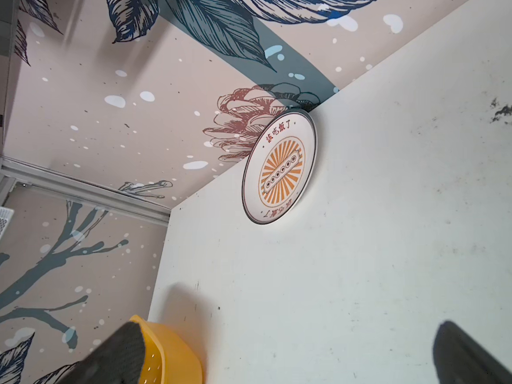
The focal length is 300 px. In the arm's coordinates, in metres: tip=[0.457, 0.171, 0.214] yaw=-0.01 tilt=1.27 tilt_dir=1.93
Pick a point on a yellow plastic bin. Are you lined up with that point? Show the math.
Yellow plastic bin: at (172, 373)
Going straight down, the gripper lands at: (503, 366)
Gap right in the picture ≈ -0.388 m
Gap up in the picture ≈ 0.011 m, ignoring height (the point only appears below the landing spot because of the viewpoint)
Picture right, in the arm's axes = (cos(yaw), sin(yaw)) = (cos(-0.01), sin(-0.01)) = (1.000, -0.010)
Picture up, in the arm's axes = (-sin(yaw), cos(yaw)) = (0.010, 1.000)
Move = gap right × picture right + gap up × picture up = -0.388 × (1.000, -0.010) + 0.011 × (0.010, 1.000) = (-0.388, 0.015) m
Target = tip + move = (0.457, 0.171) + (-0.388, 0.015) = (0.069, 0.186) m
Length of the move = √((-0.388)² + 0.015²) = 0.388 m
Lined up (within 0.02 m)? 0.388 ≥ 0.02, so no
